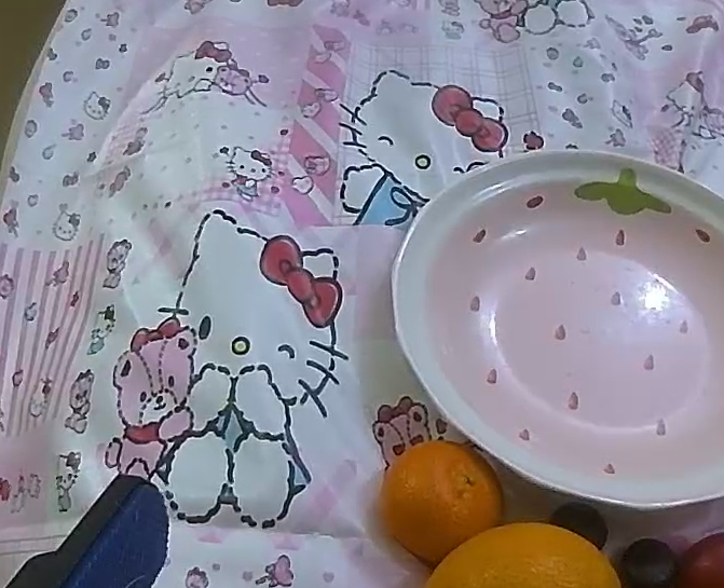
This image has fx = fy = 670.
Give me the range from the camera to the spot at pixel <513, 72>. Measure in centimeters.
39.7 cm.
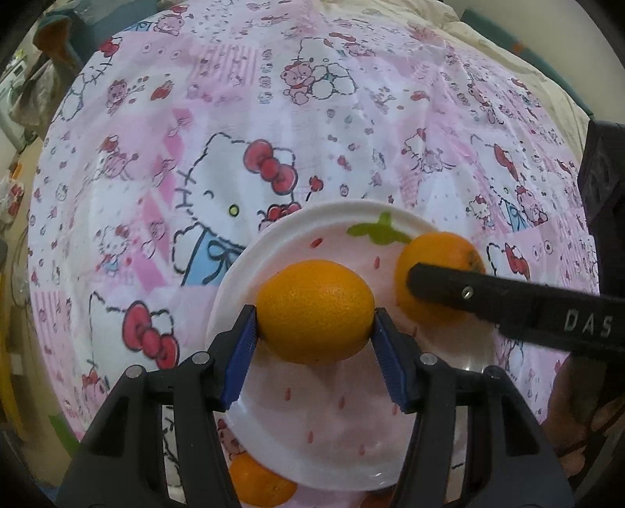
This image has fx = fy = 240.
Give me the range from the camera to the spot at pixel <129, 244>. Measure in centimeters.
12.9 cm.
